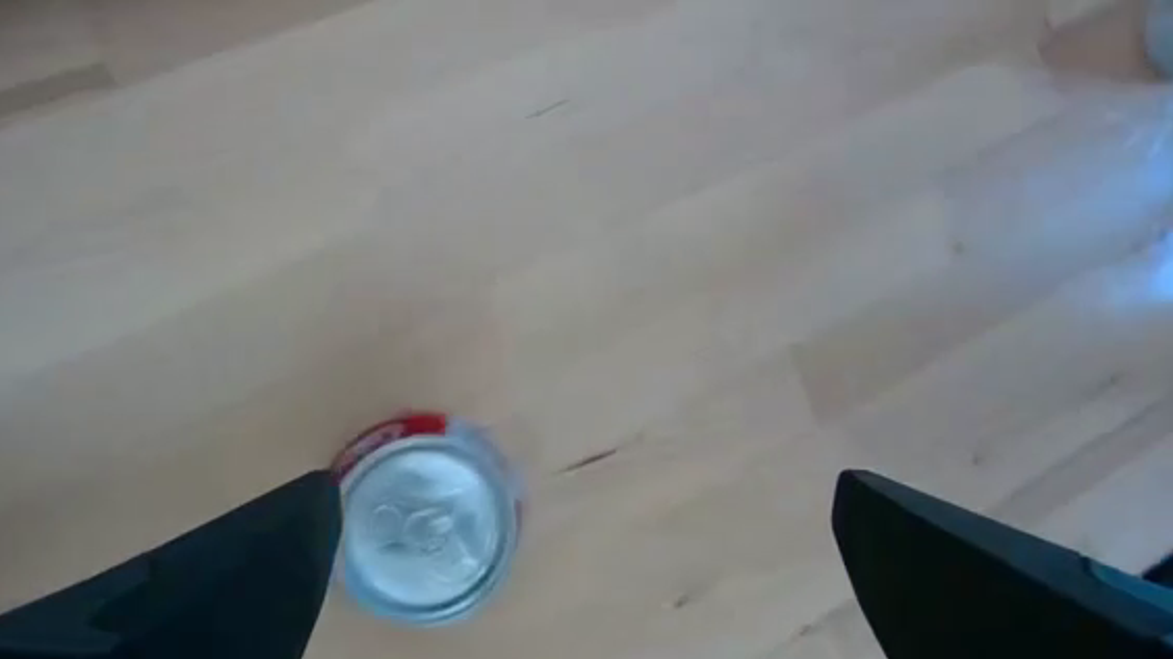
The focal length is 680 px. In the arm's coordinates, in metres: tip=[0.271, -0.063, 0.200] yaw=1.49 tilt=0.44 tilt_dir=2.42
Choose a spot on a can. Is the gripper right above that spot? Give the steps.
Can: pixel (431, 487)
Where the gripper would land: (472, 447)
Offset right in the image: about -0.012 m
Offset up in the image: about -0.011 m
Image right, in the arm's axes = (cos(yaw), sin(yaw)) = (cos(1.49), sin(1.49)) = (0.081, 0.997)
Image up, in the arm's axes = (-sin(yaw), cos(yaw)) = (-0.997, 0.081)
Move = offset right * image right + offset up * image up = -0.012 * (0.081, 0.997) + (-0.011) * (-0.997, 0.081) = (0.010, -0.013) m
Target = tip + move = (0.271, -0.063) + (0.010, -0.013) = (0.281, -0.076) m
Distance to move = sqrt(0.010^2 + (-0.013)^2) = 0.016 m
Lined up (within 0.02 m)? 0.016 < 0.02, so yes
